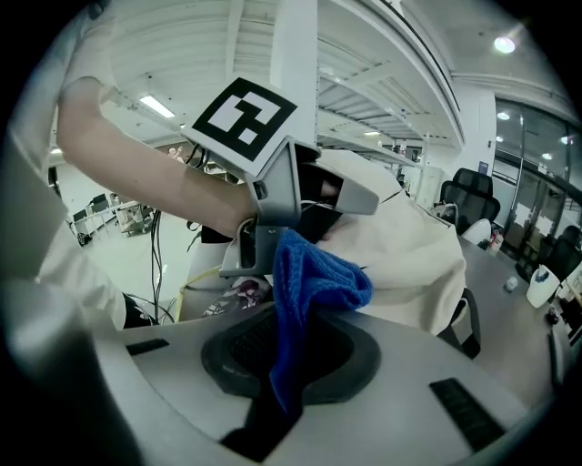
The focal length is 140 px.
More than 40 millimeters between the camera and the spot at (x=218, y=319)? yes
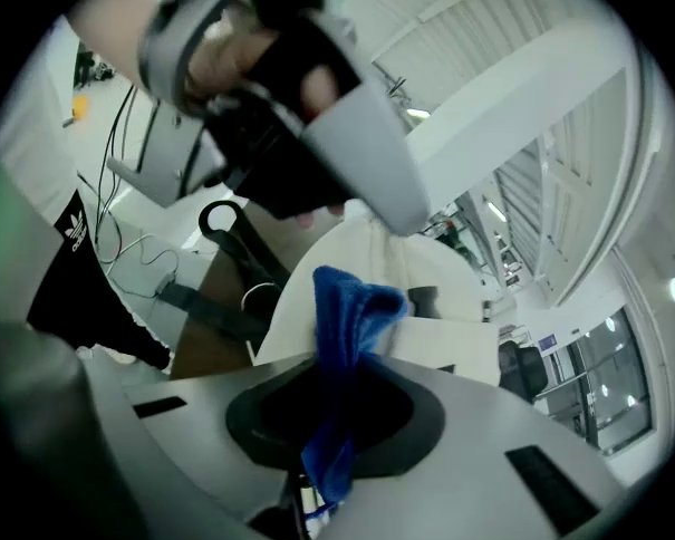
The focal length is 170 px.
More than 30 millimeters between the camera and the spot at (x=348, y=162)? yes
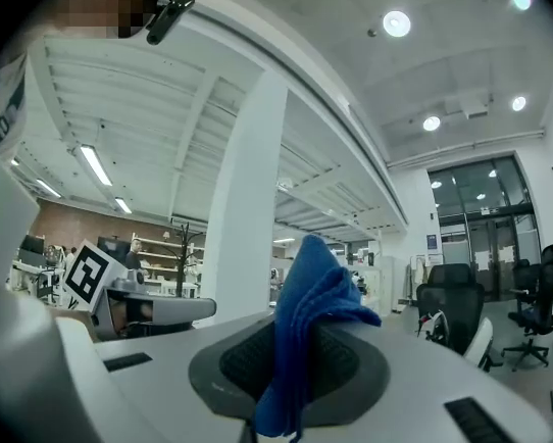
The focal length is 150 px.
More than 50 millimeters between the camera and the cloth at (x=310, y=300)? yes
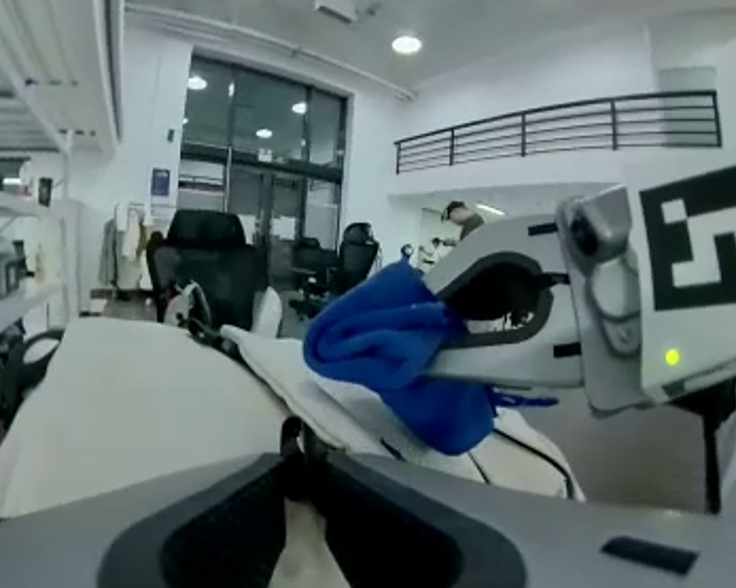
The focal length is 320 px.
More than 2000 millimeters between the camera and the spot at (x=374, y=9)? yes
